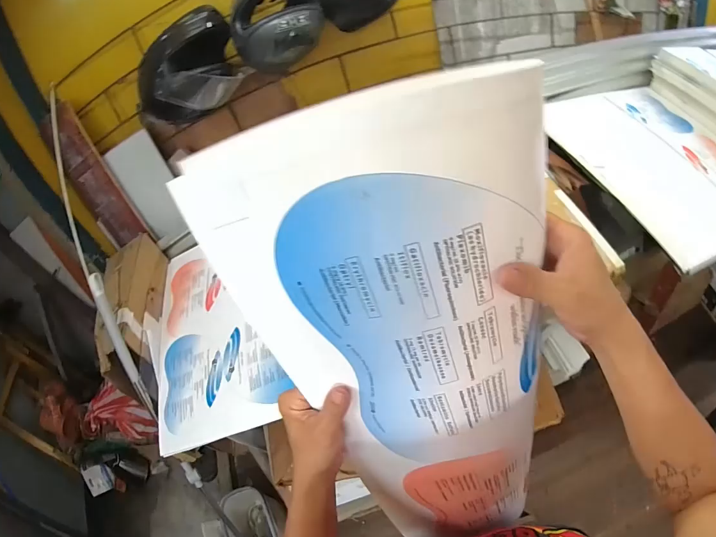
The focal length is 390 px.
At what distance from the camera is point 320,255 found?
25.7 cm

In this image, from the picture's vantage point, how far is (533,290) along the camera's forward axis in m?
0.255

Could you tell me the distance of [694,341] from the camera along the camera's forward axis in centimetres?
95.6

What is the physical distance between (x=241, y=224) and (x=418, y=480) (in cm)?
33.9

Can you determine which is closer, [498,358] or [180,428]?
[498,358]

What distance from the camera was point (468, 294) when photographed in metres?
0.260

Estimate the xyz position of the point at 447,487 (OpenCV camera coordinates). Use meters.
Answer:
(0.097, 0.259, 0.404)

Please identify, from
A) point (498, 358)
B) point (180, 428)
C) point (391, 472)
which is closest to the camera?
point (498, 358)

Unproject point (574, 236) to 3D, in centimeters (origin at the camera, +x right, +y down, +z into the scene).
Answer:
(16.4, -2.8, 26.8)

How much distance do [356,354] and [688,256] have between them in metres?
0.892

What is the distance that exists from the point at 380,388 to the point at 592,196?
1.187 meters

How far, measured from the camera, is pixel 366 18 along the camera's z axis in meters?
0.938

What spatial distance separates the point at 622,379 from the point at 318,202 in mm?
275

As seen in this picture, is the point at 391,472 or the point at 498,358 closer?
the point at 498,358

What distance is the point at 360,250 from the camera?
250 mm

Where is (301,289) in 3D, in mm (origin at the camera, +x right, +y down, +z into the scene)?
(-40, 14, 277)

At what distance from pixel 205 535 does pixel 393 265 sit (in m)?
1.675

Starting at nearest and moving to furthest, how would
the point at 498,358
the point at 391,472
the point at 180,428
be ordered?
the point at 498,358
the point at 391,472
the point at 180,428

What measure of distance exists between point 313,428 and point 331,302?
0.471ft

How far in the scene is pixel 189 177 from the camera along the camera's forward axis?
0.239 metres

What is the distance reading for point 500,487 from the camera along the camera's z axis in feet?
1.407

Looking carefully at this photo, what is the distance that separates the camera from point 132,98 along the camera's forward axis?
1.096 m
